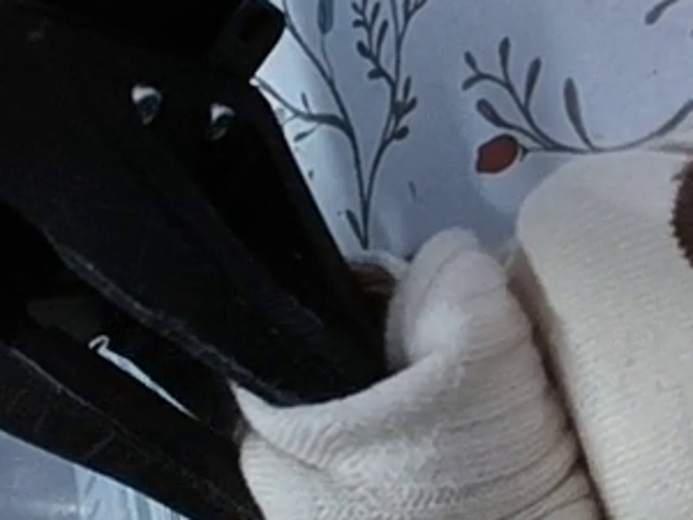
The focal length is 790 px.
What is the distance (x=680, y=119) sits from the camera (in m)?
0.10

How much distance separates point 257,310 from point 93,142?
0.03m

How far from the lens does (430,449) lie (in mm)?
87

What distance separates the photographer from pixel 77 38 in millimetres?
87

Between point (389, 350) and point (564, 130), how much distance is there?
4.8cm

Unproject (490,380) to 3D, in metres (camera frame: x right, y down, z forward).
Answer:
(0.016, 0.014, 0.090)

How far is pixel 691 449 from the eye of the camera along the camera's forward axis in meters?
0.08

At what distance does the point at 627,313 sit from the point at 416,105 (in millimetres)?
82

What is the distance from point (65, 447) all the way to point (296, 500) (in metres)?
0.03

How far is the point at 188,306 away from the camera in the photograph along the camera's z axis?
9.2 centimetres

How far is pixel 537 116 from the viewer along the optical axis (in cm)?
12.8

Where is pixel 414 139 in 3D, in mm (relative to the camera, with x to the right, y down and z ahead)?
(14, -24, 156)

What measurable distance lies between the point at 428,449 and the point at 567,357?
2.0cm

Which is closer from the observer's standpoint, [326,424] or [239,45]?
[326,424]

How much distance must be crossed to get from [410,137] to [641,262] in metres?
0.08

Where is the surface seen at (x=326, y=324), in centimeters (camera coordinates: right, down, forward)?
(-0.2, 0.8, 9.6)

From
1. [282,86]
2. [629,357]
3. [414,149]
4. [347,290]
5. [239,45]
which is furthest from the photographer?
[282,86]

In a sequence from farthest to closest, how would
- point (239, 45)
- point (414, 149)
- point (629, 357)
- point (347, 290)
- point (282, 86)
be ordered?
point (282, 86) > point (414, 149) > point (239, 45) > point (347, 290) > point (629, 357)

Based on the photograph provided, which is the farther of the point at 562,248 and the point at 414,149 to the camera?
the point at 414,149

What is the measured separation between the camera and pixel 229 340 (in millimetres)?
93

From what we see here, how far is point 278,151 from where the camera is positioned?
12.8cm

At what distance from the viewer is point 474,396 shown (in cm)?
8.9

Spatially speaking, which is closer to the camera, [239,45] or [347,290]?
[347,290]
